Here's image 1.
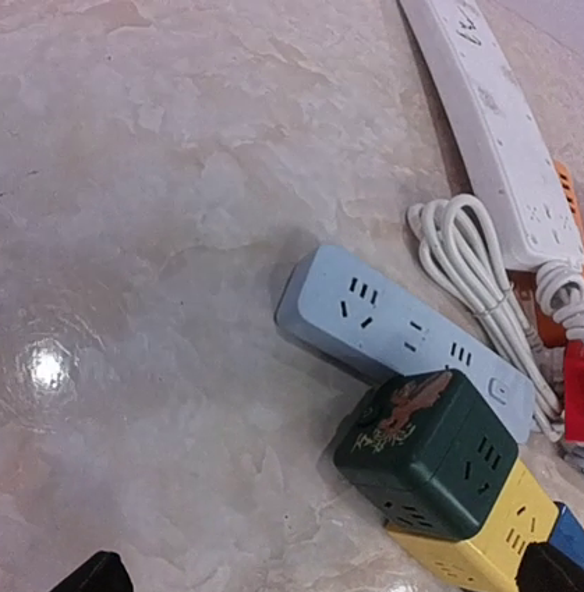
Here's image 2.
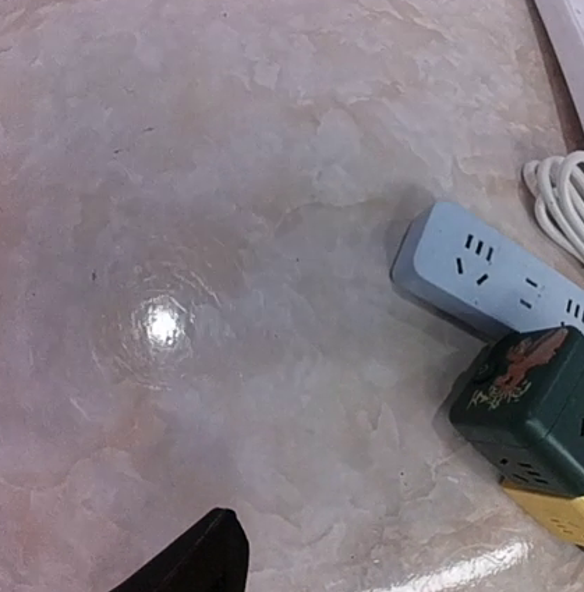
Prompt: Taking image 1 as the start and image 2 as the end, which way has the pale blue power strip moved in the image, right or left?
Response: right

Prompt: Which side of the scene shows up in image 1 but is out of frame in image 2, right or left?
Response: right

